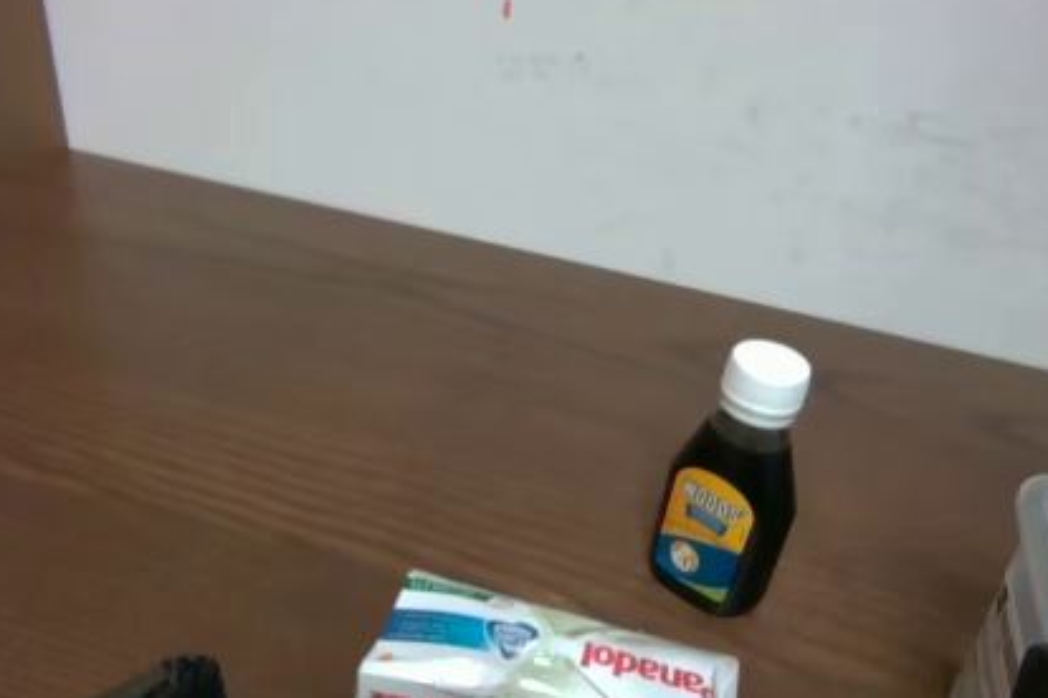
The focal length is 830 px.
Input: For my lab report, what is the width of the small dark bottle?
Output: around 1.8 in
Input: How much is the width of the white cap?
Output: around 1.2 in
